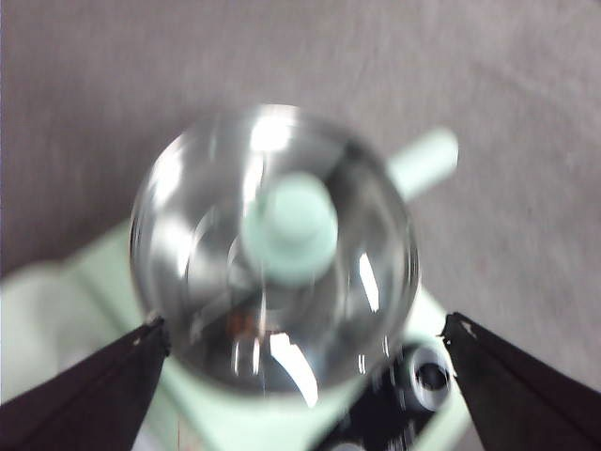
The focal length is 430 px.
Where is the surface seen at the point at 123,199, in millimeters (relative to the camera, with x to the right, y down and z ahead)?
(-158, -23, 368)

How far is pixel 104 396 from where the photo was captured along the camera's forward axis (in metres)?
0.091

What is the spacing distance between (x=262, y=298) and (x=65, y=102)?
0.297 metres

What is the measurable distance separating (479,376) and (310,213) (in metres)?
0.113

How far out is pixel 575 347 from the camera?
0.411m

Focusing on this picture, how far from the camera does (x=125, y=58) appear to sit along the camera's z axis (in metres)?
0.418

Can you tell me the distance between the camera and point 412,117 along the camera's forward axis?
0.472 metres

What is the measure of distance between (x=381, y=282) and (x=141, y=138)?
10.60 inches

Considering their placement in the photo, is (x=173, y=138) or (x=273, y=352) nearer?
(x=273, y=352)

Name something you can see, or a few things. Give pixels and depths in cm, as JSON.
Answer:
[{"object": "lid", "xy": [275, 246], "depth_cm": 20.6}, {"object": "knob", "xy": [290, 225], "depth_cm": 19.6}]

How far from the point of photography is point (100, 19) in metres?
0.428

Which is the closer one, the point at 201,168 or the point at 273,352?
the point at 273,352

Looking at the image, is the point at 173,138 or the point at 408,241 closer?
the point at 408,241

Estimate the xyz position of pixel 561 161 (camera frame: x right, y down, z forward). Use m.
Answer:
(0.293, -0.075, 0.495)

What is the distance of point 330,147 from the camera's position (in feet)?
0.869

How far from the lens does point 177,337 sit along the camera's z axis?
0.684 feet

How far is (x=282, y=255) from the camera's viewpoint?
0.678 feet

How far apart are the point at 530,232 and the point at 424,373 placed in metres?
0.235
